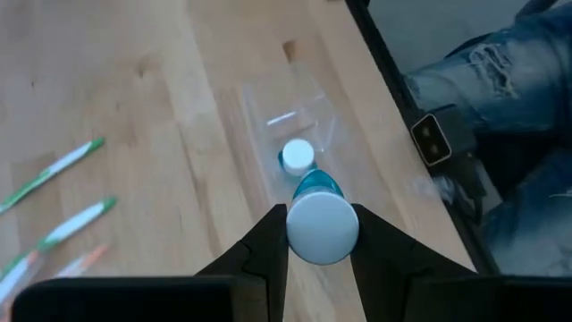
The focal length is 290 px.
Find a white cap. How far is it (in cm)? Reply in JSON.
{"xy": [323, 224], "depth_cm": 8.8}
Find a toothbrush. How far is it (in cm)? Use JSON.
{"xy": [86, 148], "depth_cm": 31.1}
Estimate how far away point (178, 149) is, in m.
0.308
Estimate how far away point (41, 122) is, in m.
0.324
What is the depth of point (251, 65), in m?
0.328
